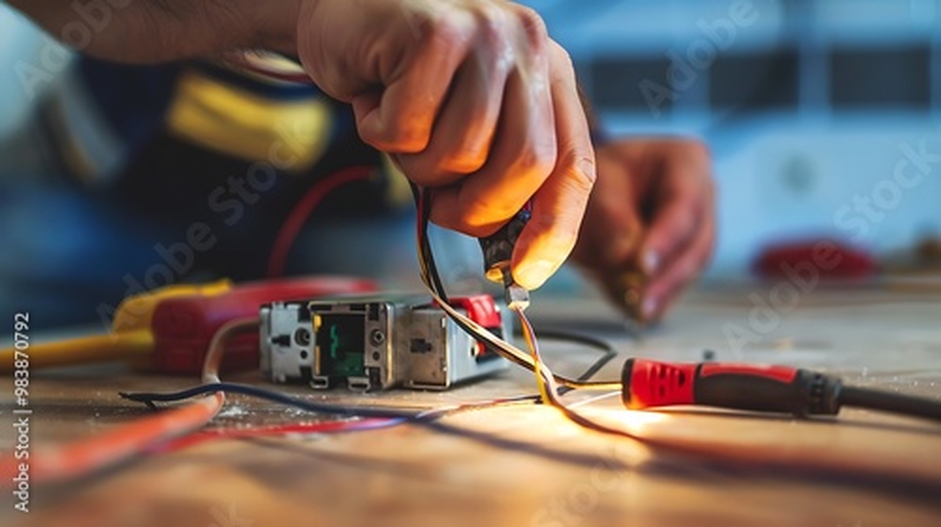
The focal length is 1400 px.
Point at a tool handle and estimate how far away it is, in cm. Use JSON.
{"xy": [729, 386], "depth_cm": 58.0}
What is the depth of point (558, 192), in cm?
61.3
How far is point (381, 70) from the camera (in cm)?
59.0
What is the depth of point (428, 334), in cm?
64.0
